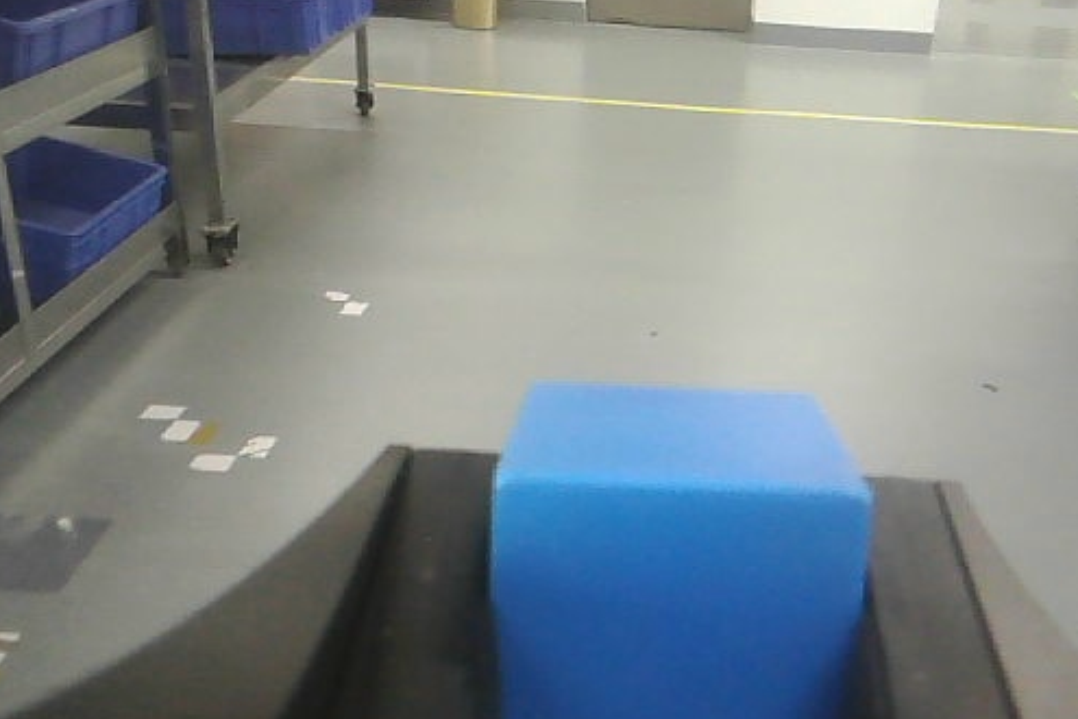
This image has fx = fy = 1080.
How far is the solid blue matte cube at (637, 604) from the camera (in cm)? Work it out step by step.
Actual span ≈ 3.2 cm
Edges: (494, 599), (862, 614)
Apparent span = √((862 - 494)² + (614 - 599)²) = 368 px
Distance = focal length · actual span / apparent span = 1080 · 3.2 / 368 = 9.4 cm
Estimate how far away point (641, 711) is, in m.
0.101
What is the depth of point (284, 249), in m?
2.613
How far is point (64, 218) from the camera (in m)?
2.224
